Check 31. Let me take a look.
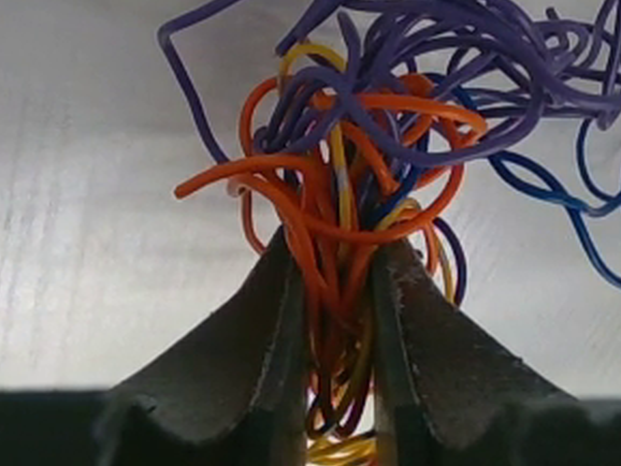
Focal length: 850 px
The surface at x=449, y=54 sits 17 cm from the camera.
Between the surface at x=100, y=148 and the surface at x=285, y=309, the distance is 7 cm.
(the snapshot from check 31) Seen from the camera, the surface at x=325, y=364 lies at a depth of 12 cm.
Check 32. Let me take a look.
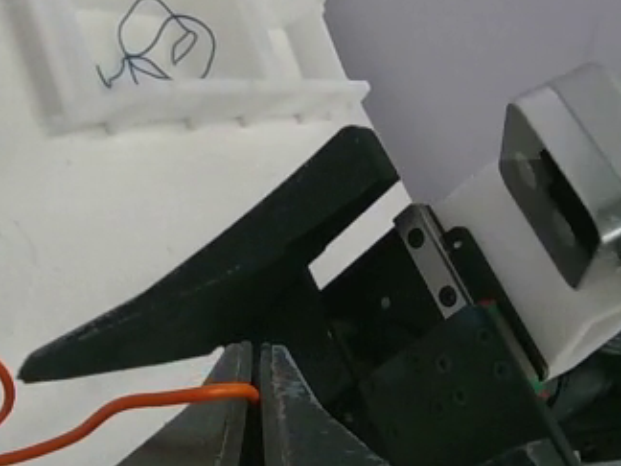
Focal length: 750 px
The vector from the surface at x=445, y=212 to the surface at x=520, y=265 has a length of 3 cm.
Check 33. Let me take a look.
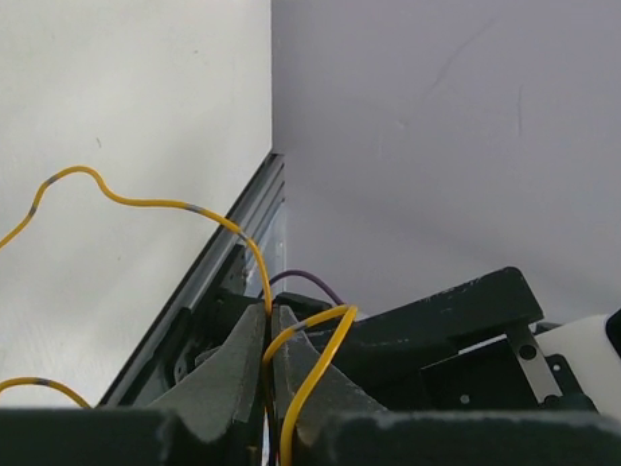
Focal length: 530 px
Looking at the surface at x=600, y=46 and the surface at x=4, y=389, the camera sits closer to the surface at x=4, y=389.
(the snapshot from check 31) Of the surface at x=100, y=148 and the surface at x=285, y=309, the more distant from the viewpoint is the surface at x=100, y=148.
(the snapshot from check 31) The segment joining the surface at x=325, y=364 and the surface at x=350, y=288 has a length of 1 cm.
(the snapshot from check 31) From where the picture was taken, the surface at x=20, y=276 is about 17 cm away.
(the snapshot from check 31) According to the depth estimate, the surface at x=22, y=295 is 17 cm from the camera.
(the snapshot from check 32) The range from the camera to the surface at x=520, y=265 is 21 cm.
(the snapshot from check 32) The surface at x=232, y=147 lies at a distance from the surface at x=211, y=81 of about 12 cm.
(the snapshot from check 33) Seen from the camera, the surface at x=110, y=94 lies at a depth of 32 cm.
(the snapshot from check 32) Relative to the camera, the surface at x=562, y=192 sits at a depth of 18 cm.
